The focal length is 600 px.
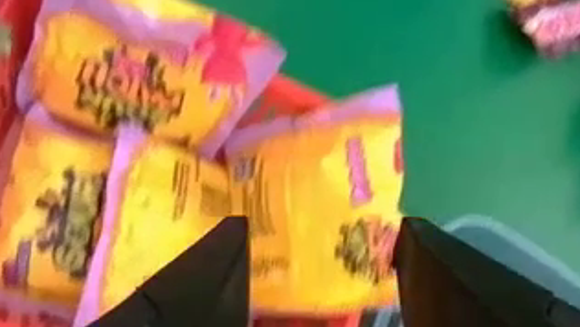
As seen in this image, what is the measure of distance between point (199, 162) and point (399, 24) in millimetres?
154

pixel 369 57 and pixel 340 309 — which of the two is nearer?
pixel 340 309

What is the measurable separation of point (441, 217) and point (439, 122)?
0.173 feet

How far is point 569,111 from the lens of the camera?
1.258 feet

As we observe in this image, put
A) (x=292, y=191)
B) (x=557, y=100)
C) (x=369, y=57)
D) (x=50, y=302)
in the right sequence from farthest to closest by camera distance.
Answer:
(x=557, y=100)
(x=369, y=57)
(x=292, y=191)
(x=50, y=302)

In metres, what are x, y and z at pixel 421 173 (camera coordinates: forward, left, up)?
(0.316, -0.068, -0.005)

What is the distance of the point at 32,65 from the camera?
0.206 metres

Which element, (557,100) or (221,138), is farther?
(557,100)

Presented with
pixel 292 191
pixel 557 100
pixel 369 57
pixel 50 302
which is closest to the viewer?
pixel 50 302

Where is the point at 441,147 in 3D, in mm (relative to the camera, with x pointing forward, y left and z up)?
(326, -81, 9)

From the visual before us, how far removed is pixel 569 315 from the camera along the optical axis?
7.0 cm

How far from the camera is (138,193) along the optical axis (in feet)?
0.711

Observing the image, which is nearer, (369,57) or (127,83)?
(127,83)

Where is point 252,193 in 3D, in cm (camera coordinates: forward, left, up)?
(23.5, 1.5, -1.2)

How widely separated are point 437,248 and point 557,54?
0.315 meters

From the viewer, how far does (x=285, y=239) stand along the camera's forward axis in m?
0.220

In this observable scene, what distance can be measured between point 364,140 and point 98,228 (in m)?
0.100

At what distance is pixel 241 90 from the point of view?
0.213 m

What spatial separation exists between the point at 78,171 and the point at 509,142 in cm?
24.6

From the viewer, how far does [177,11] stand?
18.5cm

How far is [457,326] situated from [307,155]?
14.6cm

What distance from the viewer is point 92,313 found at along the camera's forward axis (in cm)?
19.2

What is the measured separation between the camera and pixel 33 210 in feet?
0.667
